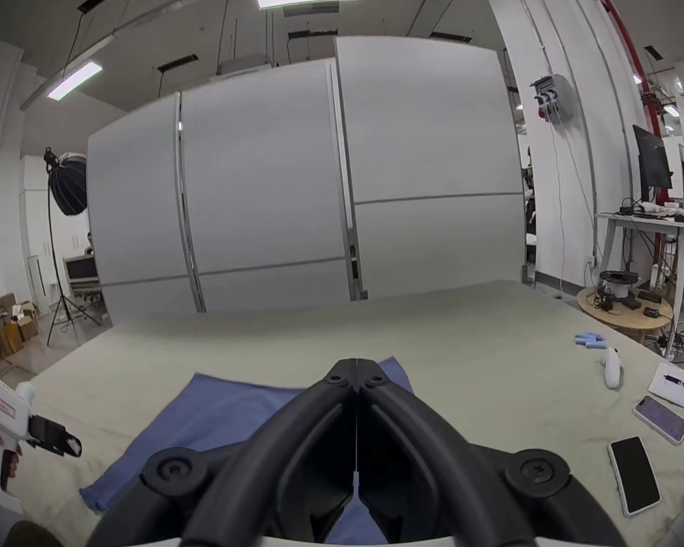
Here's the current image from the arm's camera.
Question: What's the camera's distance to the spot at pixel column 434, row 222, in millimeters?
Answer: Looks like 1550 mm.

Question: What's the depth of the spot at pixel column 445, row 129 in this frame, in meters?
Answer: Its depth is about 1.410 m.

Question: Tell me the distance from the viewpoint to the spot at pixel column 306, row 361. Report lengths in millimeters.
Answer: 758 mm or so.

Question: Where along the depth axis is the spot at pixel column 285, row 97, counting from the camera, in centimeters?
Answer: Roughly 134.1 cm.

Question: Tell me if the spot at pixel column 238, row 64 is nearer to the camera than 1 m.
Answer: No.

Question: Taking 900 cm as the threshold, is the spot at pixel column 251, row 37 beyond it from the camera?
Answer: No.

